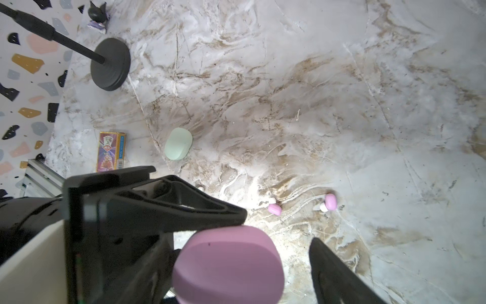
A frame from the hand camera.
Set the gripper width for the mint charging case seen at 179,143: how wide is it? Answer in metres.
0.046m.
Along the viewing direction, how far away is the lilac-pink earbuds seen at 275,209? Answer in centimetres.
26.6cm.
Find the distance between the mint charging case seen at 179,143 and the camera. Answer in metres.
0.314m.
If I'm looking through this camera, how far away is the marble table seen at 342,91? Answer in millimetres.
257mm.
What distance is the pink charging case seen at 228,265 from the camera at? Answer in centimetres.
8.7cm.
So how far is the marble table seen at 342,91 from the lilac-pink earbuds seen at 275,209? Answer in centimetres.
19.7cm.
